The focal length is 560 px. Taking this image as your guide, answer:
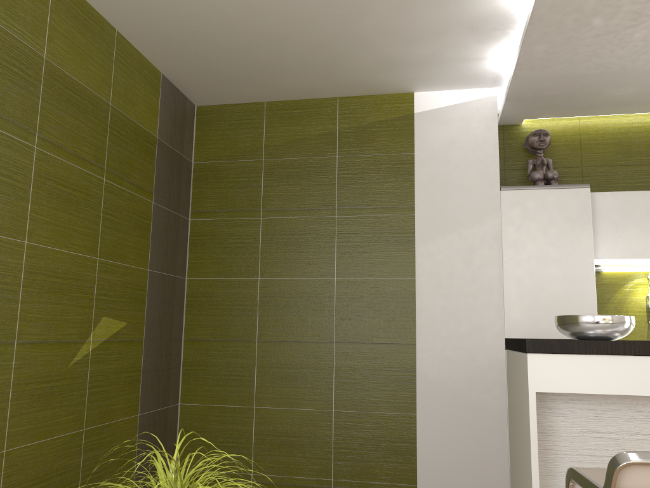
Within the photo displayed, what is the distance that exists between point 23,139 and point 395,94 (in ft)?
7.69

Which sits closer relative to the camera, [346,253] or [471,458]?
[471,458]

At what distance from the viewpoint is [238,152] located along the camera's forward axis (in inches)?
156

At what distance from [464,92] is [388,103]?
1.66 feet

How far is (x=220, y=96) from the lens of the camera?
3908mm

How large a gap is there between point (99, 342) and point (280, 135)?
6.04 ft

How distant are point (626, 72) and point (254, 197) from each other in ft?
7.93

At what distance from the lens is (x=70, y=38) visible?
8.76ft

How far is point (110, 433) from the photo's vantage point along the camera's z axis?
9.69 feet

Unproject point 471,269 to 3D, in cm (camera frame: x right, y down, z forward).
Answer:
(92, 16, 354)

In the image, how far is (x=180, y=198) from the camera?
3.81m

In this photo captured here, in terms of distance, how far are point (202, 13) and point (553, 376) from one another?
238cm

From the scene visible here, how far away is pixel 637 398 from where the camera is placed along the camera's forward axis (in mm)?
2227

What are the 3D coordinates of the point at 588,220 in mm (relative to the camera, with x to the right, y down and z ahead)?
(1615, -146, 3456)

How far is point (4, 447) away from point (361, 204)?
2384 millimetres

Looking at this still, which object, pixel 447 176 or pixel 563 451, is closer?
pixel 563 451

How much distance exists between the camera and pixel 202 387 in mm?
3746

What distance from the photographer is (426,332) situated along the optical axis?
11.6 feet

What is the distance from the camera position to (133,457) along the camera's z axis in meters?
3.18

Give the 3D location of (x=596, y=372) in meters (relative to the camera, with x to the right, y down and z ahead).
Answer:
(1.00, 0.47, 2.08)

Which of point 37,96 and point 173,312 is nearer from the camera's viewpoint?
point 37,96

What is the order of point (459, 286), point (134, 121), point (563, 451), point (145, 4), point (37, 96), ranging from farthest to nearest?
point (459, 286)
point (134, 121)
point (145, 4)
point (37, 96)
point (563, 451)

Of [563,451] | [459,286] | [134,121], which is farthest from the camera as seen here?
[459,286]
